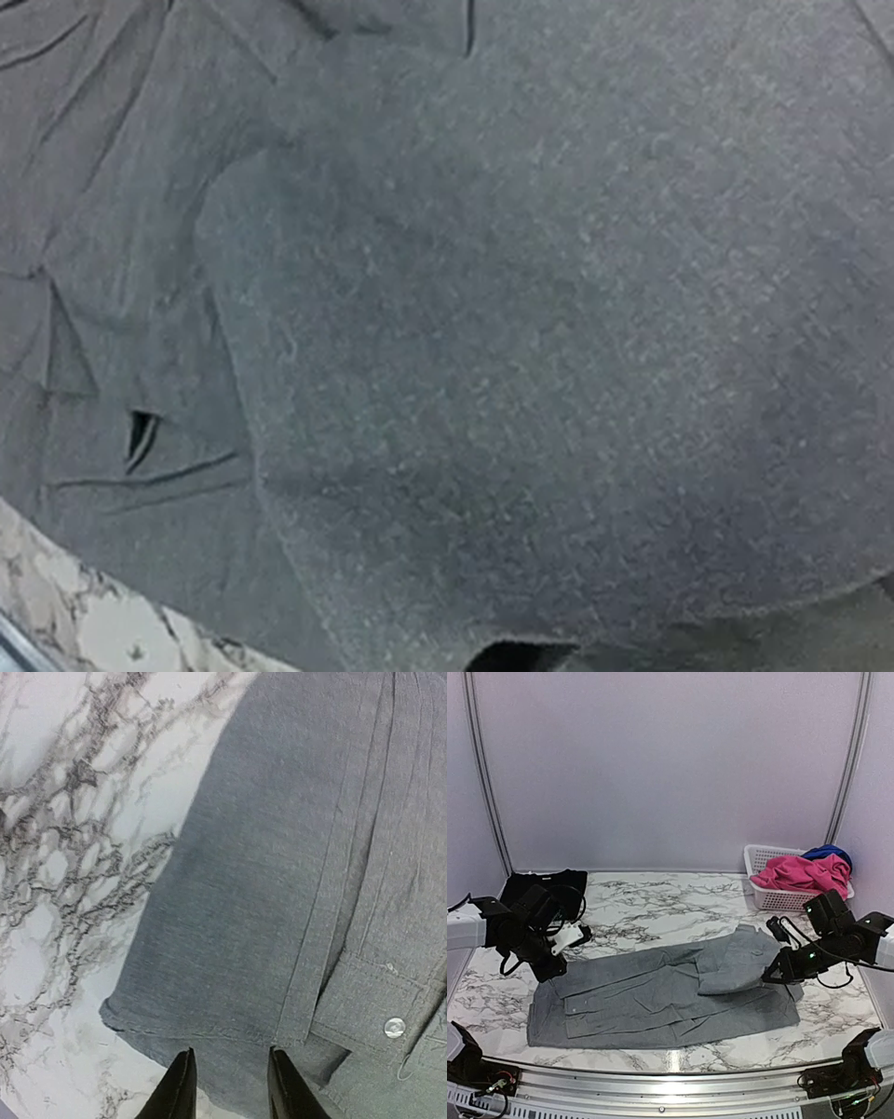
Quick one: depth of the trousers seen at (662, 250)?
A. 0.166 meters
B. 0.306 meters
A
How far from the camera would you say point (885, 559) is?
A. 0.295 meters
B. 0.146 meters
C. 0.072 meters
B
Let me know the depth of point (425, 117).
A. 0.193 meters
B. 0.305 meters
A
the depth at point (444, 252)?
A. 0.355 meters
B. 0.189 meters
C. 0.667 meters
D. 1.254 meters
B
Measure how far the trousers seen at (662, 250) and point (684, 388) are from each other.
A. 0.014 meters
B. 0.029 meters
B
Any idea how far point (885, 559) is from point (866, 239)?
A. 0.140 meters
B. 0.064 meters
C. 0.304 meters
B
